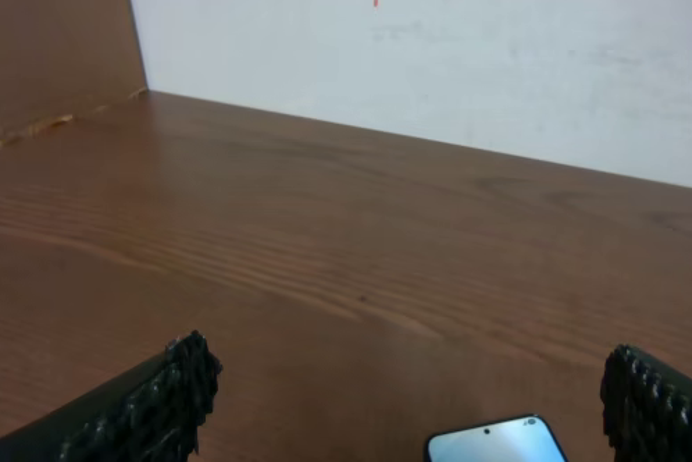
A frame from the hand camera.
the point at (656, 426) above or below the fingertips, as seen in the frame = Below.
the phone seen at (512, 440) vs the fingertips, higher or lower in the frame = Lower.
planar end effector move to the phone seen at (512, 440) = Right: 0.057 m, down: 0.150 m.
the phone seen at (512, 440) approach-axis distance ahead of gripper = 0.097 m.
